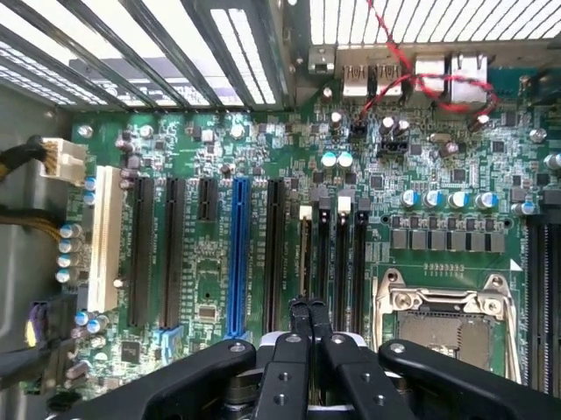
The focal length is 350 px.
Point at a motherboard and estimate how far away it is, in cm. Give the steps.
Location: (207, 218)
Opposite edges: (62, 239), (532, 228)
Size in the image = √((532 − 62)² + (239 − 228)²) = 470 px
Actual size ≈ 27.2 cm
Distance = focal length × actual size / size in the image = 350 × 27.2 / 470 = 20.3 cm
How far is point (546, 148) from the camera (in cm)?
19.0
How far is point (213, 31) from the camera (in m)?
0.125
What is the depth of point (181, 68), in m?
0.158
